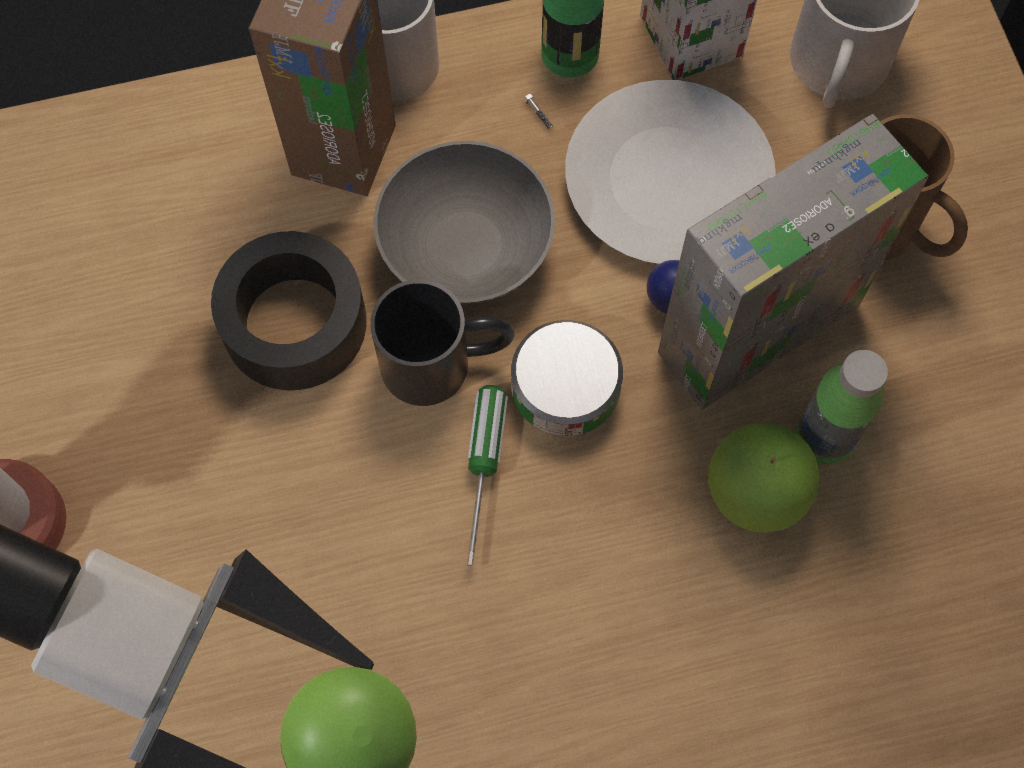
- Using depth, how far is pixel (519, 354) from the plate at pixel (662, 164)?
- roughly 21.8 cm
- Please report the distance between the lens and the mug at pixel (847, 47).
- roughly 113.5 cm
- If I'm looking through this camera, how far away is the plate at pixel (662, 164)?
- roughly 119.1 cm
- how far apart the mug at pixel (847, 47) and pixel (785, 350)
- roughly 24.3 cm
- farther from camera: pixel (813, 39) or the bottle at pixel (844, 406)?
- pixel (813, 39)
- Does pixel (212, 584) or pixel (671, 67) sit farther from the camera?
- pixel (671, 67)
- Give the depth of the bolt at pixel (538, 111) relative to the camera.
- roughly 120.8 cm
